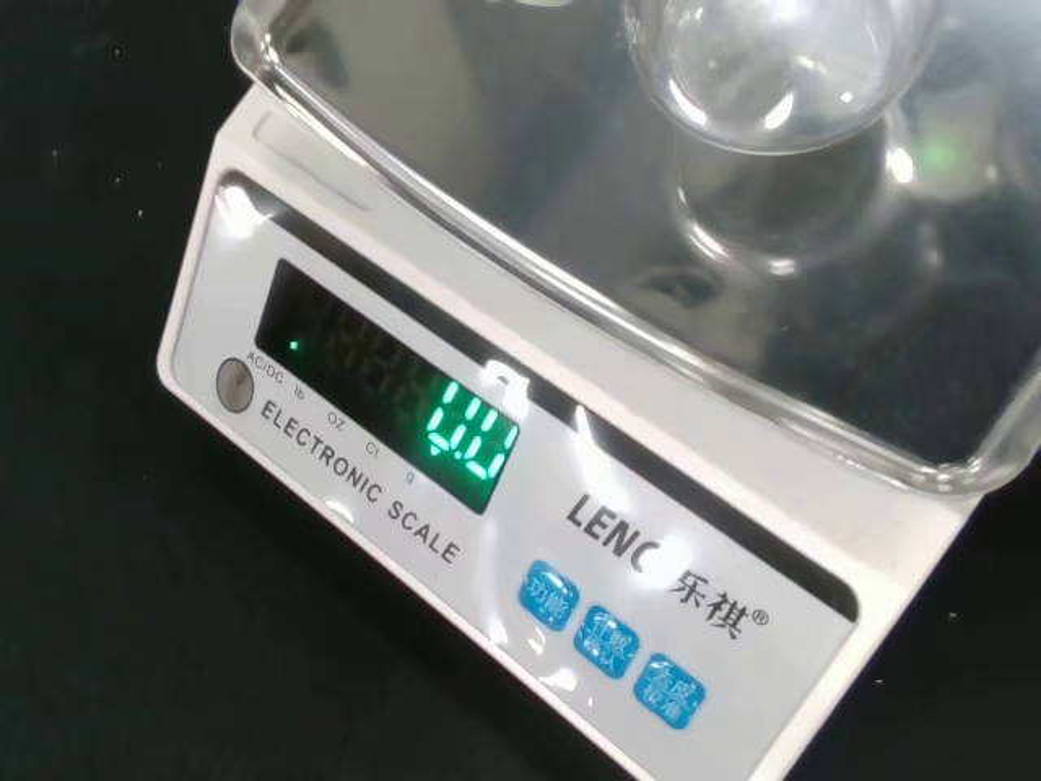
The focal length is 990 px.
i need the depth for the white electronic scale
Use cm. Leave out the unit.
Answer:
19.6
